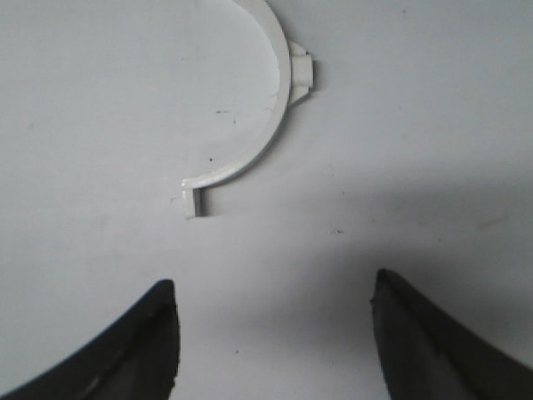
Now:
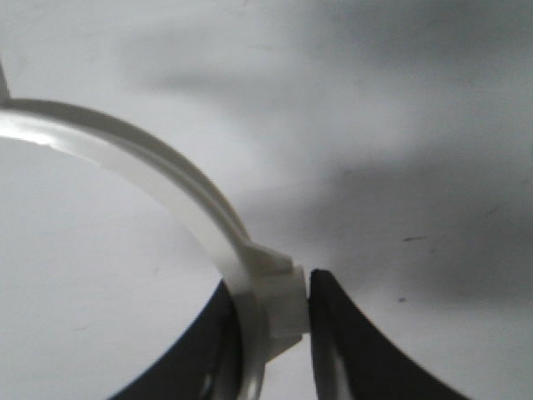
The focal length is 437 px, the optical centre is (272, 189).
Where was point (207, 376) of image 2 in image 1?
on the gripper
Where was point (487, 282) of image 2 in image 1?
[271, 149]
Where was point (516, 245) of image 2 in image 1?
[290, 122]
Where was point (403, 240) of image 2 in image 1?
[215, 113]
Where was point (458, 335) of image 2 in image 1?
[251, 190]
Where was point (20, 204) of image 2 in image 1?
out of view
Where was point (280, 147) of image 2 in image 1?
[137, 39]
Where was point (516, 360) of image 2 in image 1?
[292, 213]
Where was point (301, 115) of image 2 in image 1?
[153, 19]
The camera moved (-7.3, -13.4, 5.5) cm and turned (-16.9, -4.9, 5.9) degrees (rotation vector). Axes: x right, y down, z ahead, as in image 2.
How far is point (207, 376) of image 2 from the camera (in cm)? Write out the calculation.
Match in image 1: it moves with the camera, so can't triangulate
Estimated depth ≈ 7.1 cm
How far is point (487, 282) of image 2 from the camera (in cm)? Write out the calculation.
Match in image 1: (271, 149)
Lens distortion: small
With the camera's turn undone = (271, 149) rotated by (16.9, 4.9, -5.9) degrees = (299, 9)
Shift in y = 9 - 282 = -273 px
Pixels from centre = 9 - 189 = -180 px
Depth = (focal length * move down - pixels from centre * move ahead) / shift = (437 * (-13.4) - (-180) * 5.5) / (-273) = (-5855.8 - (-990)) / (-273) = -4865.8 / (-273) = 17.8 cm
